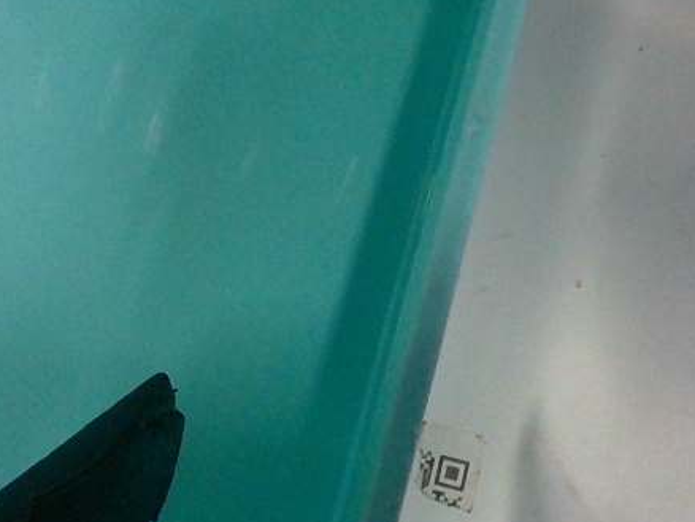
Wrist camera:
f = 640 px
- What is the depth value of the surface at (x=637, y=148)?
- 18.1 centimetres
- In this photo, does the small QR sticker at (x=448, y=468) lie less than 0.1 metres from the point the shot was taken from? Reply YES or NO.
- NO
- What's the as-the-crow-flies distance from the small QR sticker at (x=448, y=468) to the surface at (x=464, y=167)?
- 10.1 centimetres
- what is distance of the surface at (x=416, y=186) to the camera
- 18.6 centimetres
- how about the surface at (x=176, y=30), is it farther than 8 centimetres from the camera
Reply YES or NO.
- YES
